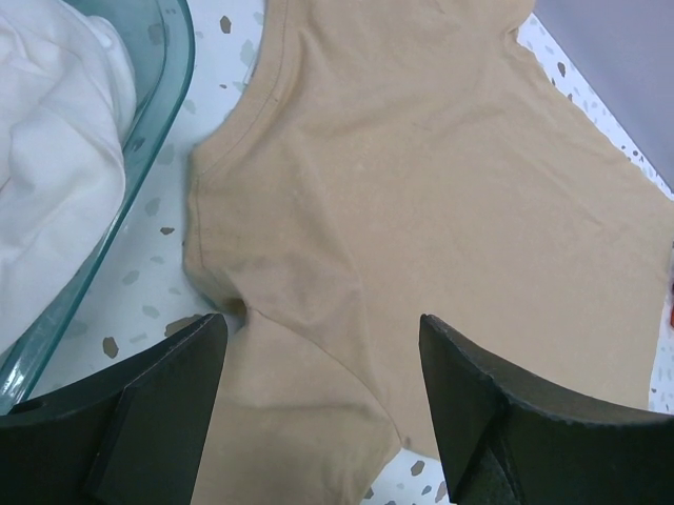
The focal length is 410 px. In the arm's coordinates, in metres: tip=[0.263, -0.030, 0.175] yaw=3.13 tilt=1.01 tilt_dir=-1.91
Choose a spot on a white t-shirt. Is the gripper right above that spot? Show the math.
White t-shirt: pixel (53, 158)
Going straight down, the gripper lands at: (222, 308)
Offset right in the picture ≈ -0.094 m
Offset up in the picture ≈ 0.068 m
Picture right, in the arm's axes = (cos(yaw), sin(yaw)) = (cos(3.13), sin(3.13)) = (-1.000, 0.012)
Picture up, in the arm's axes = (-sin(yaw), cos(yaw)) = (-0.012, -1.000)
Move = offset right * picture right + offset up * picture up = -0.094 * (-1.000, 0.012) + 0.068 * (-0.012, -1.000) = (0.093, -0.069) m
Goal = tip + move = (0.263, -0.030) + (0.093, -0.069) = (0.356, -0.099) m
Distance to move = sqrt(0.093^2 + (-0.069)^2) = 0.116 m
Lined up (within 0.02 m)? 0.116 >= 0.02, so no
